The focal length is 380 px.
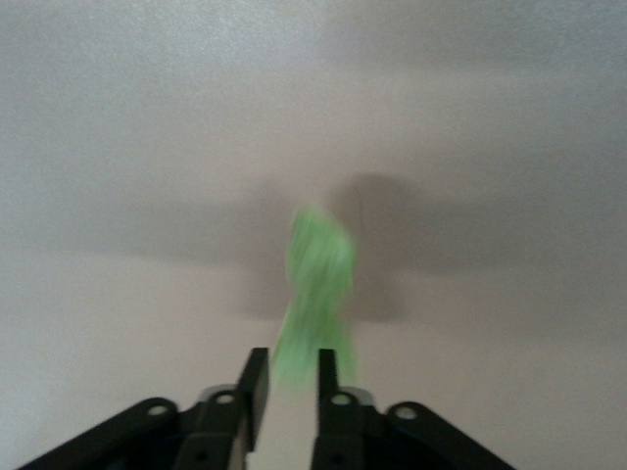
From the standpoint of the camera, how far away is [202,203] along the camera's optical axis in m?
0.240

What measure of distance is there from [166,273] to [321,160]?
0.141m

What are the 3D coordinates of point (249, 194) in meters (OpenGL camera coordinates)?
(-0.041, 0.028, -0.233)

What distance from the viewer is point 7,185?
0.247m

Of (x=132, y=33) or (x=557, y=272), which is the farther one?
(x=557, y=272)

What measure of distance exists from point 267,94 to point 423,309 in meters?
0.173

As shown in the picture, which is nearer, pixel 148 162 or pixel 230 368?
pixel 148 162

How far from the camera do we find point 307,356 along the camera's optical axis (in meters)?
0.199

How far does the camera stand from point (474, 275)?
0.810 ft

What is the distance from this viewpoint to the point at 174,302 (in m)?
0.283

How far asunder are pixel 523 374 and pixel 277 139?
0.250 m

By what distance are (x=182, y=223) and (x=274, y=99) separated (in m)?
0.102

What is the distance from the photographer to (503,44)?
18.1 centimetres

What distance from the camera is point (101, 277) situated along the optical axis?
10.94 inches

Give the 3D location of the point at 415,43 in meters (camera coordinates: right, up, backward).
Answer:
(0.049, 0.096, -0.184)

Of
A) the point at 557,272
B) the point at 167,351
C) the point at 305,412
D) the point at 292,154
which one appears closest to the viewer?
the point at 292,154

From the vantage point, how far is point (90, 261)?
0.892 feet

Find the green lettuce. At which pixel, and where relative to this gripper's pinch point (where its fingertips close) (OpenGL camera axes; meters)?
(318, 284), offset (0.012, 0.038, -0.036)
